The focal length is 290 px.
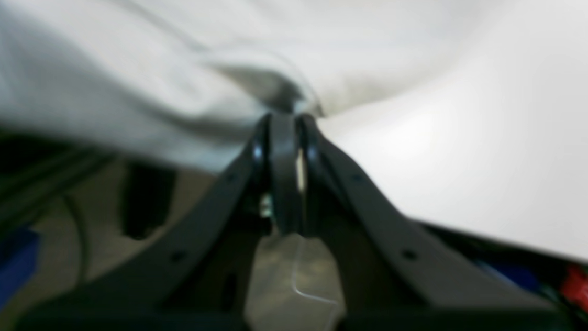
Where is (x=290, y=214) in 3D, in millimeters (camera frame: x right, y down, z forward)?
(-1, 16, 98)

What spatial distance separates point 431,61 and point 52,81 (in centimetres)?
15.2

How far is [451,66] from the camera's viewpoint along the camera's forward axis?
127 millimetres

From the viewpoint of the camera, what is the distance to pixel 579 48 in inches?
5.27

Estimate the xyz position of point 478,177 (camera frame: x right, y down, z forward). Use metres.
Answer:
(0.097, 0.006, 0.150)

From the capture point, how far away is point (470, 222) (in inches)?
6.29

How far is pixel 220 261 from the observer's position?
6.5 cm

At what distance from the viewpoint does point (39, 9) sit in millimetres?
94

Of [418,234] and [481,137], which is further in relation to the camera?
[481,137]

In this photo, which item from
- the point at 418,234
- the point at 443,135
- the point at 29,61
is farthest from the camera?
the point at 443,135

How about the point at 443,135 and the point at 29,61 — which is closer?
the point at 29,61

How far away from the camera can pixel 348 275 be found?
0.265 ft

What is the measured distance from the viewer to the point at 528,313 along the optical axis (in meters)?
0.039

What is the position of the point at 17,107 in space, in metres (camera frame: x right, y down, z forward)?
(-0.103, -0.022, 0.106)

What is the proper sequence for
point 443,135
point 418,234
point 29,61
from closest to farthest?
point 418,234 → point 29,61 → point 443,135

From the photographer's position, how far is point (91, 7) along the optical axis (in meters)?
0.098

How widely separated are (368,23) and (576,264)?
239mm

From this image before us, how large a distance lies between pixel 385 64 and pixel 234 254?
3.81 inches

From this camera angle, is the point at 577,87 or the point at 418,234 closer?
the point at 418,234

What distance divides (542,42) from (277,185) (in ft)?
0.464

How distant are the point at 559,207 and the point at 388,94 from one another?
0.445ft

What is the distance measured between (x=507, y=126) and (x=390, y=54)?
0.075m

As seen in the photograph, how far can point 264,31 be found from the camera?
11.2cm
